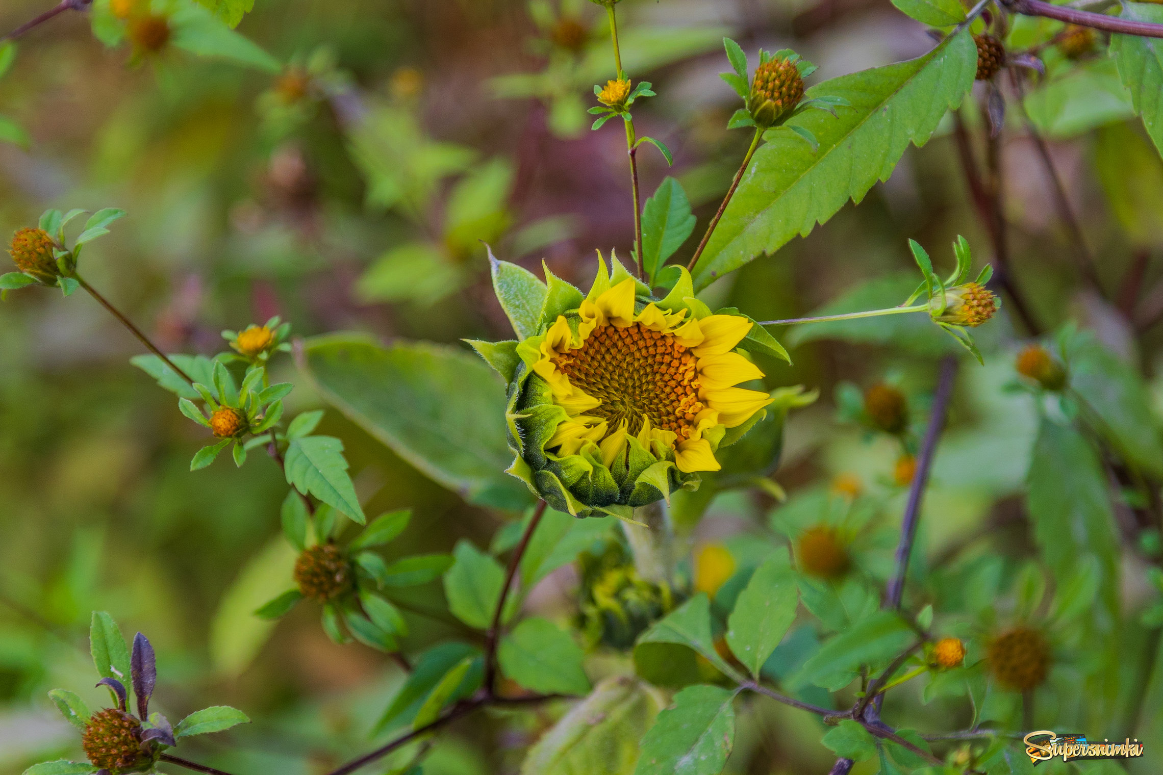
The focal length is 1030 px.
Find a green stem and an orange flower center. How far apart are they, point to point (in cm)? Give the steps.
Green stem: pixel (849, 315), depth ≈ 18.8 cm
Orange flower center: pixel (636, 379), depth ≈ 21.2 cm
Offset across the image ≈ 3.9 cm
Depth offset = 21.2 - 18.8 = 2.4 cm
Straight-line distance = √(offset across the image² + depth offset²) = √(3.9² + 2.4²) = 4.6 cm
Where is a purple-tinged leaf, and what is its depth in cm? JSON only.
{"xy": [143, 673], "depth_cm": 21.9}
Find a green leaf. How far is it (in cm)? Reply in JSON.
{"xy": [841, 153], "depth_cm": 21.7}
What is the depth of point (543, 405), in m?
0.20
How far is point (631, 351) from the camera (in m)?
0.21
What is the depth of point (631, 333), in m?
0.21
